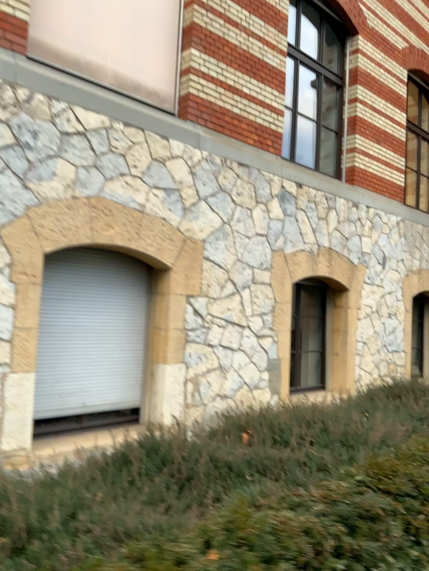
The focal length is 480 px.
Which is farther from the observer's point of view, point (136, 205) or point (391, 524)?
point (136, 205)

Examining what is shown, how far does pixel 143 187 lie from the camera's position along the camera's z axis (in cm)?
459

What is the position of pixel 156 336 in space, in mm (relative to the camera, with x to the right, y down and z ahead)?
(-585, 589, 4883)

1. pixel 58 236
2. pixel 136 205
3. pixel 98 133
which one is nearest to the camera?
pixel 58 236

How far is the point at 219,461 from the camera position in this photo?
2994 mm

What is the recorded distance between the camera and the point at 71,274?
4.45m

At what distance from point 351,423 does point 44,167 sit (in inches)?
126

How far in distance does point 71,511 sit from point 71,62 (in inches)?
147

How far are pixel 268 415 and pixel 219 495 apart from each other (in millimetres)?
1596

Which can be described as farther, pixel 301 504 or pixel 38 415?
pixel 38 415

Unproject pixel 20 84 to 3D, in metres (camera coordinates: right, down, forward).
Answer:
(-1.52, -1.54, 3.77)

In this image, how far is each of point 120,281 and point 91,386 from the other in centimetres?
106

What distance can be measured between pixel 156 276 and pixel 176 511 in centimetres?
281

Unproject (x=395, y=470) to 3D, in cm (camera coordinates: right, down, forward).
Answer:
(62, 65, 162)

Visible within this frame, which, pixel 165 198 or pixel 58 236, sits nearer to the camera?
pixel 58 236

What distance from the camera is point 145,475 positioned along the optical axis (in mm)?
2910

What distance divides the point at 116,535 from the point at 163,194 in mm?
3276

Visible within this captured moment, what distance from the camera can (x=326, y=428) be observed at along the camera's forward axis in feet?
11.9

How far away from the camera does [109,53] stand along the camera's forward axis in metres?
4.63

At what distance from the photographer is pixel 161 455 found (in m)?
3.10

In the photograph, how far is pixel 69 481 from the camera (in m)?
2.56

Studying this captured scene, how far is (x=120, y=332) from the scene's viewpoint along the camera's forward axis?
4836 mm

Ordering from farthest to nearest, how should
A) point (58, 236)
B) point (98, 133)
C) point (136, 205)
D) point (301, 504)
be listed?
point (136, 205) → point (98, 133) → point (58, 236) → point (301, 504)
